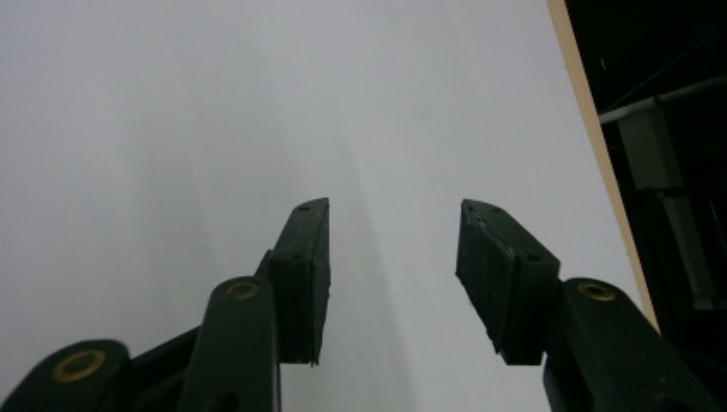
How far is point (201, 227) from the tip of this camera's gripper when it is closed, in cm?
8.7

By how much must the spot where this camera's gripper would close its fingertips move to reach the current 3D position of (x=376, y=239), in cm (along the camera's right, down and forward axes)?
(-0.1, 1.2, 9.1)

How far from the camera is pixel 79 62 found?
0.142 metres

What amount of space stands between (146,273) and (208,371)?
0.359ft

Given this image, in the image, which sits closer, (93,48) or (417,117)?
(93,48)

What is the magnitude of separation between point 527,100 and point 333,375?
0.274 m

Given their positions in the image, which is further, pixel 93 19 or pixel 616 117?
pixel 616 117

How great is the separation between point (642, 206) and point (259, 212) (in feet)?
3.766

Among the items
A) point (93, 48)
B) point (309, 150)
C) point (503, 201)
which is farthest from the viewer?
point (503, 201)

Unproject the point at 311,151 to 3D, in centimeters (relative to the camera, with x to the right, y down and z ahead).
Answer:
(-2.6, -2.7, 19.1)

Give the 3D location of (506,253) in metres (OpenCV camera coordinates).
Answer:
(0.029, 0.010, 0.075)

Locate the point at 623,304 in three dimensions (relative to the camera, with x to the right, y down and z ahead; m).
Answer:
(0.046, 0.017, 0.065)

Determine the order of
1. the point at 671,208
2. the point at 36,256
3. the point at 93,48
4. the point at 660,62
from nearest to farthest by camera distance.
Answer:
the point at 36,256
the point at 93,48
the point at 671,208
the point at 660,62

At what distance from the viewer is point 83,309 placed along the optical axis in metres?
0.129

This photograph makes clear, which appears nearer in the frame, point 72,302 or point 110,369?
point 110,369

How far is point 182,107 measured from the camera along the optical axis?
0.160 m

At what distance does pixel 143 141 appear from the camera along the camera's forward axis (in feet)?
0.488

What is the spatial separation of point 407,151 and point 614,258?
0.265m

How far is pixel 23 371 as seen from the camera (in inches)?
4.65

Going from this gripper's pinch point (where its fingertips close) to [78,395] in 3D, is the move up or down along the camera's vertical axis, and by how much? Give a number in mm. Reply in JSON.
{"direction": "down", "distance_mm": 18}

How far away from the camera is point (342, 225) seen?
0.633 ft

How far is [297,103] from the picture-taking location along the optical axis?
0.629 feet

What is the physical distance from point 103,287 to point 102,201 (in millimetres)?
31

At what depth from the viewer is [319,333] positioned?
82 mm

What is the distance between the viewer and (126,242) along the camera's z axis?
0.457ft

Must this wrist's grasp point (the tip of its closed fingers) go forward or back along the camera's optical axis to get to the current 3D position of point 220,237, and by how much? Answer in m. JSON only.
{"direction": "forward", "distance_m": 0.046}

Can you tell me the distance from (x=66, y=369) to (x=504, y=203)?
268 mm
